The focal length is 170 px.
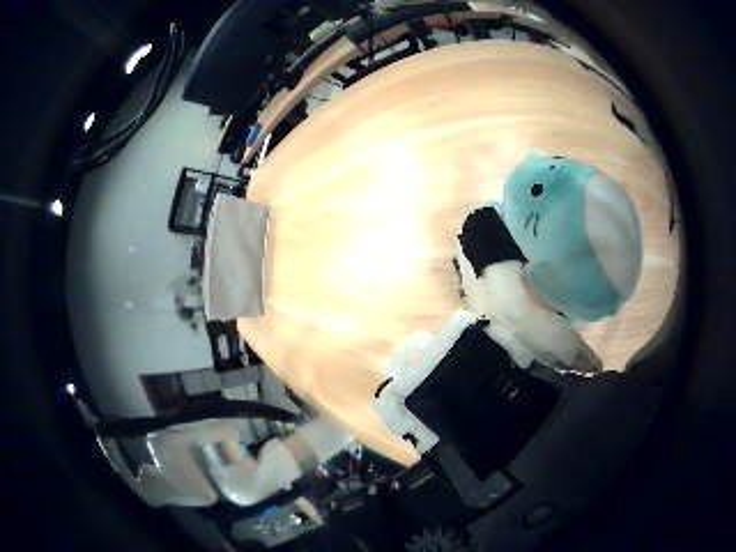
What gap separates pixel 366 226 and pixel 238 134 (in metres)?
2.992

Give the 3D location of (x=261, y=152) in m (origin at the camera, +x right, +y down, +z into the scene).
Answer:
(-1.308, -1.463, 1.665)

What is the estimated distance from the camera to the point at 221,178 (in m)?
1.733

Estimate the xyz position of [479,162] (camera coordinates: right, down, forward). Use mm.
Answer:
(122, -118, 147)

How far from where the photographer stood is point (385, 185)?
221mm

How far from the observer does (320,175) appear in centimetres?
31.2

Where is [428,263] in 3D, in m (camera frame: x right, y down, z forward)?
(0.068, -0.009, 0.185)

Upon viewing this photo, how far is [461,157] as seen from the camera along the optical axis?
0.524ft

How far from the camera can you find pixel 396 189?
0.211m

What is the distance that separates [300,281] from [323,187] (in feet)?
0.624

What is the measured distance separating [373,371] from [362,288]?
0.119 meters

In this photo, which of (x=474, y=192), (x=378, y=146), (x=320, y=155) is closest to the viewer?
(x=474, y=192)

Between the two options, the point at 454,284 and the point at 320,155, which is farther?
the point at 320,155

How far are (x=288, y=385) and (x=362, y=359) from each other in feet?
0.986

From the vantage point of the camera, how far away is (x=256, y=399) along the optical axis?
2.445m

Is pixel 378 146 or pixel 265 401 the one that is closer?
pixel 378 146

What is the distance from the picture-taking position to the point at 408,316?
7.79 inches

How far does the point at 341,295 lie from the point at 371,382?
13.9cm

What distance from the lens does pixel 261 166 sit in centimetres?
59.3

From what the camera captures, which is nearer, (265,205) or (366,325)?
(366,325)

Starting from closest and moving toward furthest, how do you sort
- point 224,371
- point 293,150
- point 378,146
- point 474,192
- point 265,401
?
1. point 474,192
2. point 378,146
3. point 293,150
4. point 224,371
5. point 265,401

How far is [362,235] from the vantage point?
24.3 cm

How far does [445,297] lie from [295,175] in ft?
1.388
